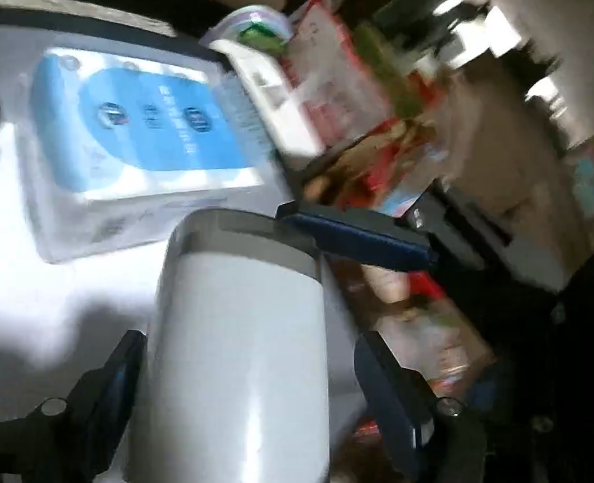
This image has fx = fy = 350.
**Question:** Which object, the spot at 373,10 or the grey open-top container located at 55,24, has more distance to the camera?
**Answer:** The spot at 373,10 is farther.

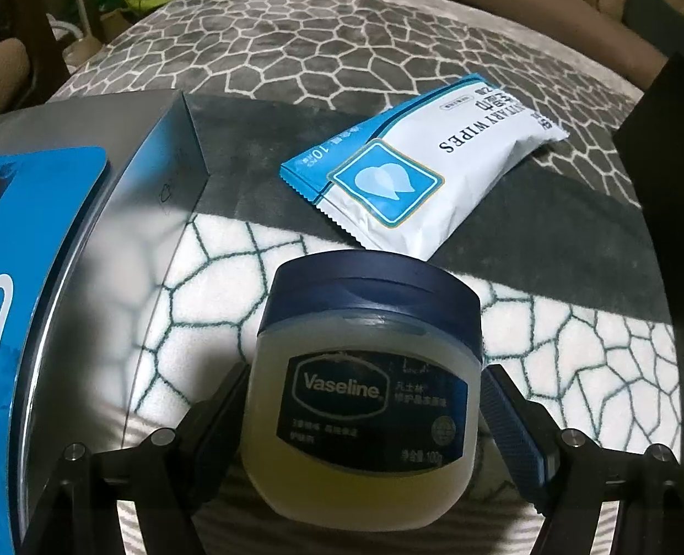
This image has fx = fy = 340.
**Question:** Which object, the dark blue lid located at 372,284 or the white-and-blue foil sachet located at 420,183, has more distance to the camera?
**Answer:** The white-and-blue foil sachet is farther.

